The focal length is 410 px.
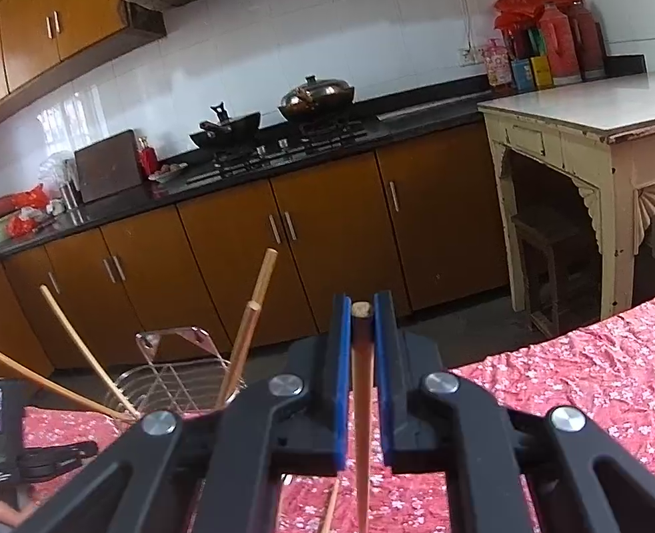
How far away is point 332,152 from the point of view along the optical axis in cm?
133.8

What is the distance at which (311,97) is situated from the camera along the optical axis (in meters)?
1.45

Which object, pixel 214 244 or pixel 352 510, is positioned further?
pixel 214 244

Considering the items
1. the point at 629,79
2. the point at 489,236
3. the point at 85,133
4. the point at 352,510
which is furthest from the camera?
the point at 85,133

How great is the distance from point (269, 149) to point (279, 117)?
36.3 centimetres

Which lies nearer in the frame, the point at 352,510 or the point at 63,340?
the point at 352,510

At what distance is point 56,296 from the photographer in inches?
64.55

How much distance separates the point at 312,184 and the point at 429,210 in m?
0.42

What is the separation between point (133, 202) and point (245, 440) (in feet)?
5.51

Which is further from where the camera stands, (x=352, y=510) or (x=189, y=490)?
(x=352, y=510)

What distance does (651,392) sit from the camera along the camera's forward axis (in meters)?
0.30

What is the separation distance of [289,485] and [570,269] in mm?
1088

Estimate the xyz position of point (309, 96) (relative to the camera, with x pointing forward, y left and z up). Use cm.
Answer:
(144.9, 7.6, 63.3)

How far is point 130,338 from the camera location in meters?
1.71

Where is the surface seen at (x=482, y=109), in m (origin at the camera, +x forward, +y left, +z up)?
(1.193, -0.503, 0.500)

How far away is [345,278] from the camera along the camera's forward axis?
154.1 cm

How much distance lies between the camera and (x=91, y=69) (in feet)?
5.65

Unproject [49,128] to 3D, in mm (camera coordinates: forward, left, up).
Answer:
(1879, 1641, 715)

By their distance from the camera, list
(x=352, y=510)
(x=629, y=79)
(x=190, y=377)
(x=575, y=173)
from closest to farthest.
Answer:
(x=352, y=510) < (x=575, y=173) < (x=629, y=79) < (x=190, y=377)

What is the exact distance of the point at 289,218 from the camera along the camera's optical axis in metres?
1.44

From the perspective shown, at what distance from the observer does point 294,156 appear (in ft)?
4.61

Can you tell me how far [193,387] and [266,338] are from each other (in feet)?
1.22

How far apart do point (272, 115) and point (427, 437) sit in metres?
1.92
